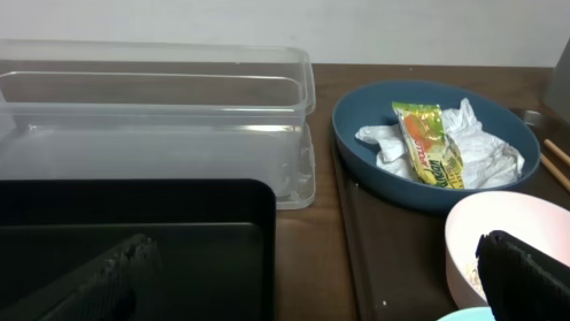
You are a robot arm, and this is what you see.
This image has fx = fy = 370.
Exercise: find the lateral displacement from the fingertips to the dark blue bowl near <363, 108>. Use centimeters. Use a full sentence.
Compared with the fingertips, the dark blue bowl near <363, 108> sits off to the side by 5.5 centimeters to the right.
Does the brown tray near <394, 234> lie on the left-hand or right-hand side of the gripper? Use a full sentence.
Horizontally, the brown tray near <394, 234> is offset from the gripper to the right.
The distance from the gripper fingertips to the black tray near <29, 228> is what in centimeters? Use a full sentence.
The black tray near <29, 228> sits 31.6 centimeters from the gripper's fingertips.
Euclidean distance, fingertips → the white bowl near <511, 212> in centimeters? Use a full sentence.
Measured from the fingertips, the white bowl near <511, 212> is 25.4 centimeters away.
How far forward, along the gripper's axis, is the dark blue bowl near <363, 108> from the tips of the jaws in centimeters? Use a full sentence.
The gripper's remaining advance to be level with the dark blue bowl near <363, 108> is 33.0 centimeters.
what's the forward distance to the brown tray near <394, 234> from the fingertips along the gripper's axis
Use centimeters. Use a full sentence.
Moving straight along its axis, the tool tip reaches the level of the brown tray near <394, 234> after 17.1 centimeters.
